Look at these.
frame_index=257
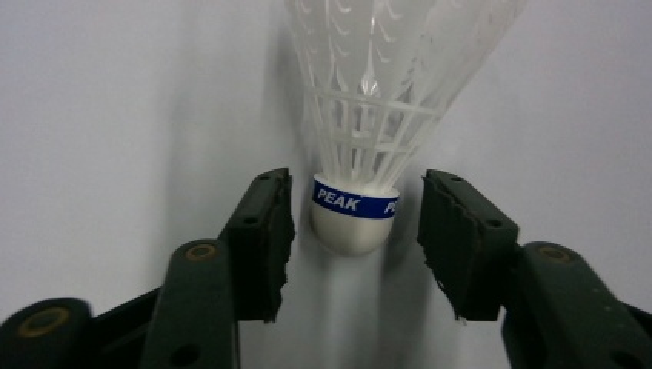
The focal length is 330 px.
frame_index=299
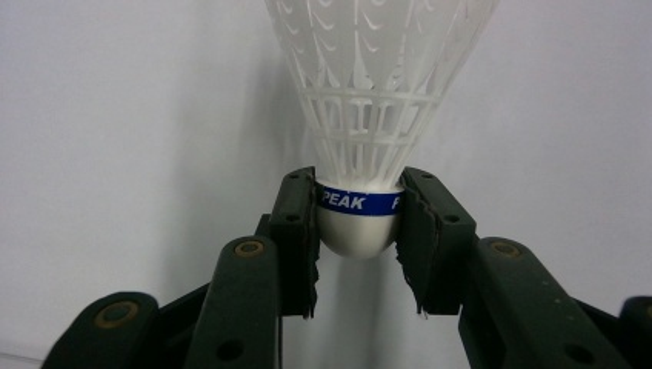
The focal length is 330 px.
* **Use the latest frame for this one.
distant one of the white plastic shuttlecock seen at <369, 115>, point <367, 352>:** point <367, 352>
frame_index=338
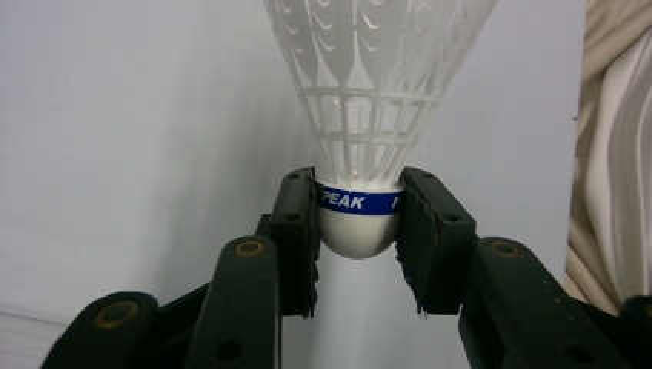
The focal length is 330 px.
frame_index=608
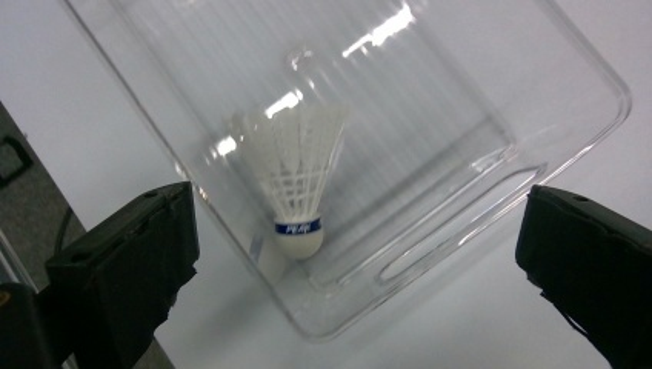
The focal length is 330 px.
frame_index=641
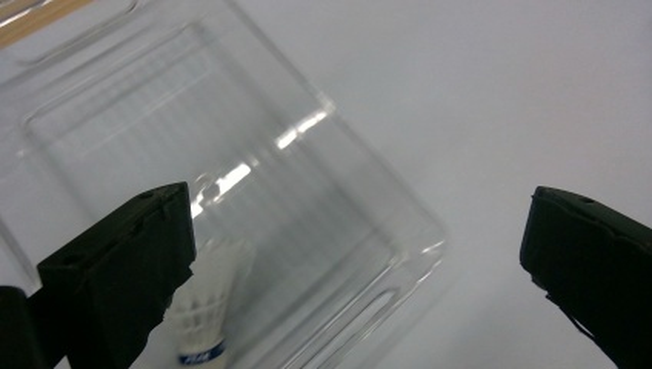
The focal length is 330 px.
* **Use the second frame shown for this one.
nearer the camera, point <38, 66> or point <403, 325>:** point <403, 325>
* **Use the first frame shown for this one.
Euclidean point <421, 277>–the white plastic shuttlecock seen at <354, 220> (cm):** 5
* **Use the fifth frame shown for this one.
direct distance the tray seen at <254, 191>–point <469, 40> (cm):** 23
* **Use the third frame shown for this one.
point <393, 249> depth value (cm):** 18
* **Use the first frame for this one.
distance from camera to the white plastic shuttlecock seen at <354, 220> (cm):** 8
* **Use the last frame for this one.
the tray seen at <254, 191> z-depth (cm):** 24
